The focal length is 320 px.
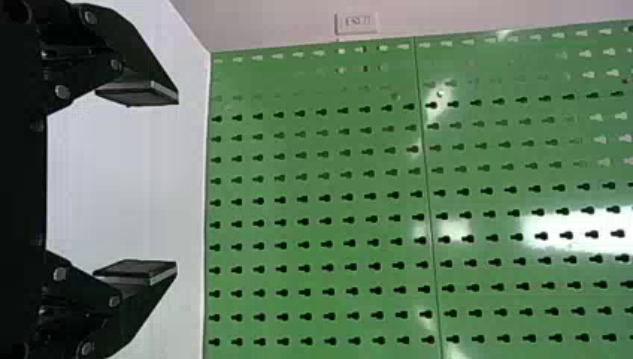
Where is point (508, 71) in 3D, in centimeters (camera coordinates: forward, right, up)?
(67.2, 40.5, 23.2)

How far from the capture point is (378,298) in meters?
0.619

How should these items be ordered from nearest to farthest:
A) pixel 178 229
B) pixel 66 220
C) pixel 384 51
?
pixel 66 220
pixel 178 229
pixel 384 51

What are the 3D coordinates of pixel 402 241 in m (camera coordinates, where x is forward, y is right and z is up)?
(0.633, 0.170, -0.117)

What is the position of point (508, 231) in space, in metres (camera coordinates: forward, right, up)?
(0.619, 0.373, -0.095)

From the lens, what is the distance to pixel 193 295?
0.615 metres

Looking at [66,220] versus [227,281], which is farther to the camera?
[227,281]

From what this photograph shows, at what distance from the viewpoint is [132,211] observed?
459 mm

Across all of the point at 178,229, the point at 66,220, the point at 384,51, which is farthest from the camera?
the point at 384,51

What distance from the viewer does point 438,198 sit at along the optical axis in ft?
2.103

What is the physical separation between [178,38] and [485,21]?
79.7 cm

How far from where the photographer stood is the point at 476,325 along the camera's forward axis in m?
0.596

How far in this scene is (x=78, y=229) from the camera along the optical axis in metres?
0.371

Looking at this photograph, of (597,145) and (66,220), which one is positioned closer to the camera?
(66,220)

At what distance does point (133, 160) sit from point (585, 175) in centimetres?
81.0

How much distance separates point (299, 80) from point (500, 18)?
61.4cm

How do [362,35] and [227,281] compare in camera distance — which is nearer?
[227,281]

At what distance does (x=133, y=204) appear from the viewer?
1.524 ft

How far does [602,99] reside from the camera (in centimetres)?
64.6

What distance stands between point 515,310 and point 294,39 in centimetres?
80.8

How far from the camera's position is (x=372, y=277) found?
0.626m

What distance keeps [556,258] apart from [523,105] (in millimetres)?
307

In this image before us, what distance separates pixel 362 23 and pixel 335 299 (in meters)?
0.699
